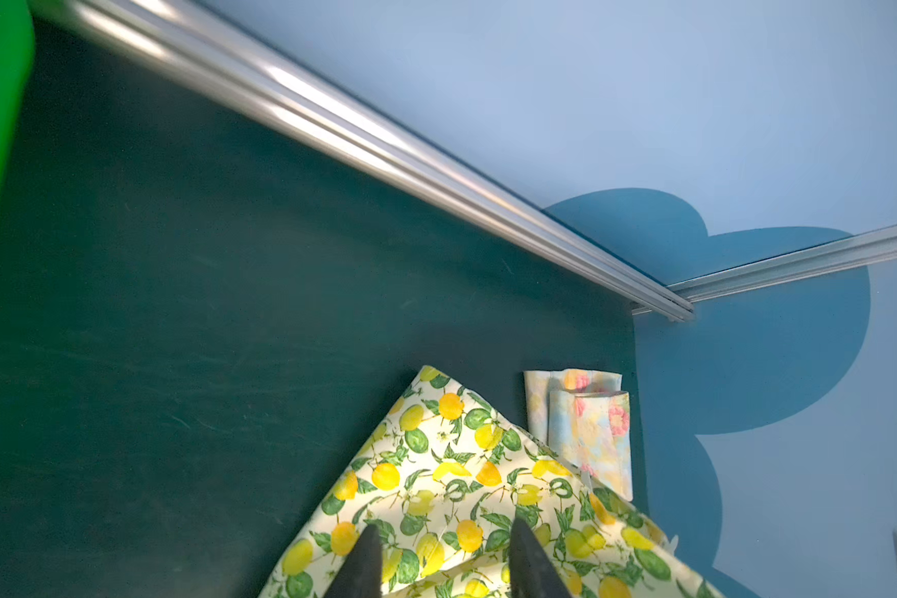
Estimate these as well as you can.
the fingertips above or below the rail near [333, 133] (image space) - Below.
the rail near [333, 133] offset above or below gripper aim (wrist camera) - 8.5 cm up.
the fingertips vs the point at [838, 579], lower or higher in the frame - Higher.
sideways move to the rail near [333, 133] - 8.8 cm left.
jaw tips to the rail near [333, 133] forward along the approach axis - 23.0 cm.
